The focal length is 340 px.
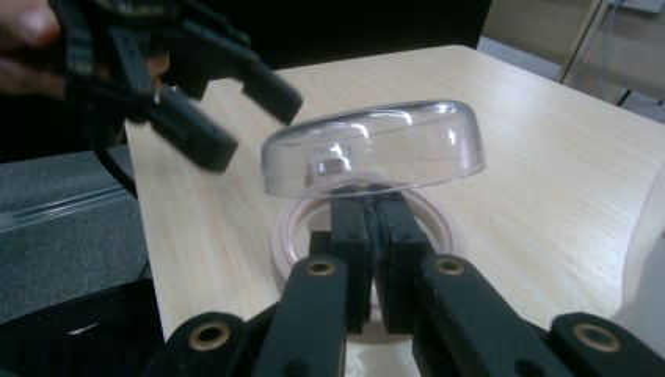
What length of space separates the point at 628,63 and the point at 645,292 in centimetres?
157.2

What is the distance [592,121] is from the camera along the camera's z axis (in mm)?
416

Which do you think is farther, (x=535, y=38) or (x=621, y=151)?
(x=535, y=38)

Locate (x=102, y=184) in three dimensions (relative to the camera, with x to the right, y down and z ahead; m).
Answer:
(-0.778, -0.013, 1.151)

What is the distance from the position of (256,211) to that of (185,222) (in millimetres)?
54

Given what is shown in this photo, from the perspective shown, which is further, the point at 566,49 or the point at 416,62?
the point at 566,49

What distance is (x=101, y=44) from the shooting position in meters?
0.17

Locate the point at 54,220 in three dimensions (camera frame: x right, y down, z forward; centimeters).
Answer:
(-83.8, 9.8, 102.0)

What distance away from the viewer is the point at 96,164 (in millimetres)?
1231

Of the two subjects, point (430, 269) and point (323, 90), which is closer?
point (430, 269)

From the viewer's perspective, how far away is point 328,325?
5.3cm

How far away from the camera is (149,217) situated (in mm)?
265

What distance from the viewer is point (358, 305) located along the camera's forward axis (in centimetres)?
7.6

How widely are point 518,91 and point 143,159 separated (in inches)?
19.01

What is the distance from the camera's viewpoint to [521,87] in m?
0.49

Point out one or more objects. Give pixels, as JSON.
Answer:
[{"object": "raised clear lid", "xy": [375, 148]}]

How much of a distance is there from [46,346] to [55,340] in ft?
0.05

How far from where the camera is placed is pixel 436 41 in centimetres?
107.5
